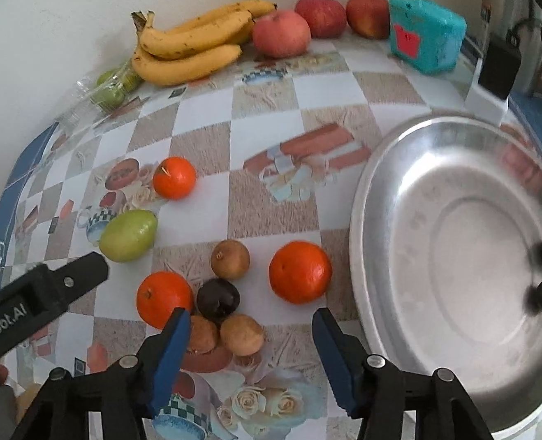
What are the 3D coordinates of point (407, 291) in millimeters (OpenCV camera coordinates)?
(89, 43, 141)

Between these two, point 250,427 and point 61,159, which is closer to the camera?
point 250,427

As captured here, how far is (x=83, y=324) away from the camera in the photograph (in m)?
0.174

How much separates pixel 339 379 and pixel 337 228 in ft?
0.362

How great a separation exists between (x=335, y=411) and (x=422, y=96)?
291mm

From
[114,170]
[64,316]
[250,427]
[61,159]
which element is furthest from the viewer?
[61,159]

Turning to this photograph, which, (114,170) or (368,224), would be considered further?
(114,170)

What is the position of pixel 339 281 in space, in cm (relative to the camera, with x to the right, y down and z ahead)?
(4.5, 3.9, 15.4)

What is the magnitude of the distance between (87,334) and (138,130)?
24.0 centimetres

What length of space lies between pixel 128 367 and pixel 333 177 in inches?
6.89

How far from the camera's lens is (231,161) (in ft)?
0.696

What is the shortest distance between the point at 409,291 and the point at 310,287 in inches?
2.76

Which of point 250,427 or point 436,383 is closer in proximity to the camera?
point 436,383

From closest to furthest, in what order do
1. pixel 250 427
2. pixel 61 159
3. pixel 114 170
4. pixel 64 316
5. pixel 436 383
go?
pixel 436 383, pixel 250 427, pixel 64 316, pixel 114 170, pixel 61 159

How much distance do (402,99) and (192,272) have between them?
254mm

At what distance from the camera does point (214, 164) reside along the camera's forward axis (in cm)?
21.5

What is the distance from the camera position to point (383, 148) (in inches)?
5.95

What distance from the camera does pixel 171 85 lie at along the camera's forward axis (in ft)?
0.990

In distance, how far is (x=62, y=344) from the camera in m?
0.168

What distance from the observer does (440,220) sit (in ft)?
0.510

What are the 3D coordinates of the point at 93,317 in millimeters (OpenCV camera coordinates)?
(-161, 85, 176)

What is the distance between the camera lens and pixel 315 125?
0.212m

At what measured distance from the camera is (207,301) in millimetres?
145
